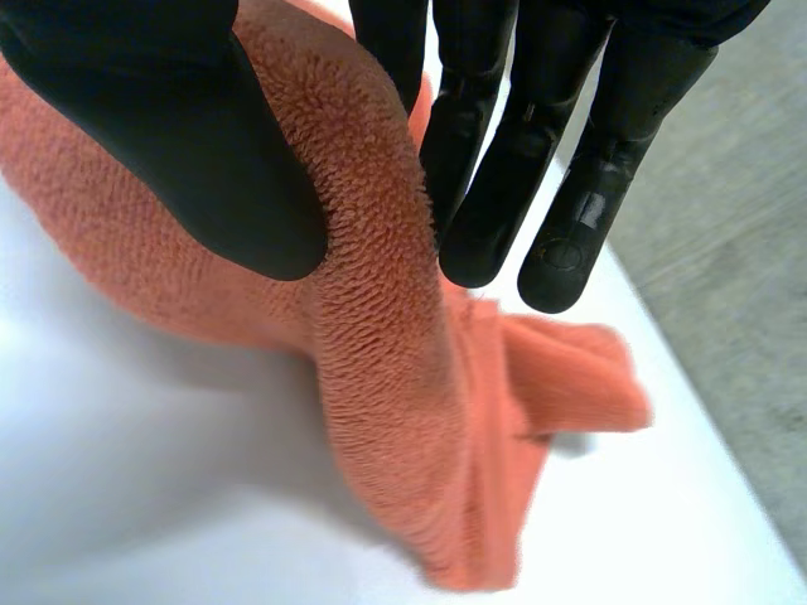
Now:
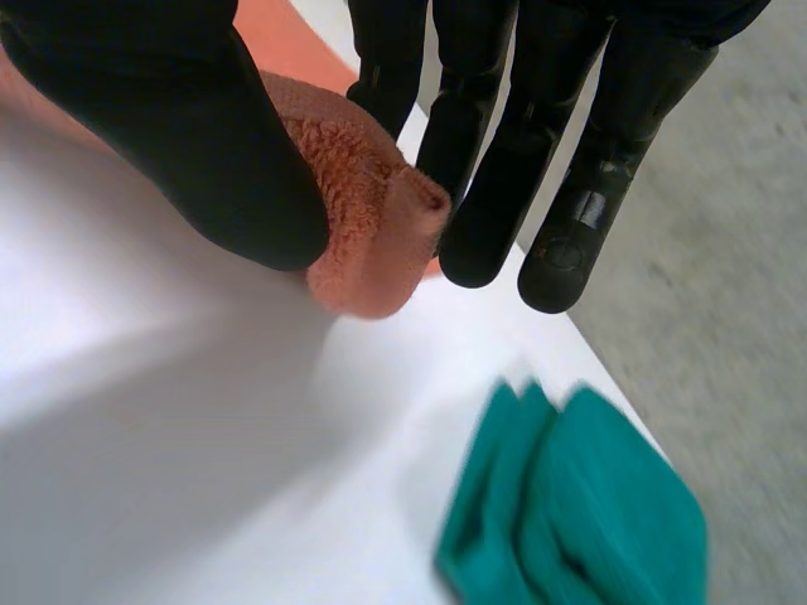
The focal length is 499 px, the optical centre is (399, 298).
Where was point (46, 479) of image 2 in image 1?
out of view
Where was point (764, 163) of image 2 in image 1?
out of view
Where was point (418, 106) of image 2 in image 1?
[669, 350]
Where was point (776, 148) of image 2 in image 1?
out of view
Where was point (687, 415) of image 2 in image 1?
out of view
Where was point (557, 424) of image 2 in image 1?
out of view
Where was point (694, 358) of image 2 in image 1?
out of view
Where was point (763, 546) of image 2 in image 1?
out of view
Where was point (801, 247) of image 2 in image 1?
out of view
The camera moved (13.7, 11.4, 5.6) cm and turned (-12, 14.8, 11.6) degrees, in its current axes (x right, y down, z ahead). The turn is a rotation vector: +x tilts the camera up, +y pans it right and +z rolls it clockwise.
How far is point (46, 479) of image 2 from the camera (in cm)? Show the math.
Same point in image 1: out of view, so can't triangulate
Estimated depth ~ 15.7 cm
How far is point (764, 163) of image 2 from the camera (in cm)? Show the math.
Same point in image 1: out of view, so can't triangulate
Estimated depth ~ 46.3 cm
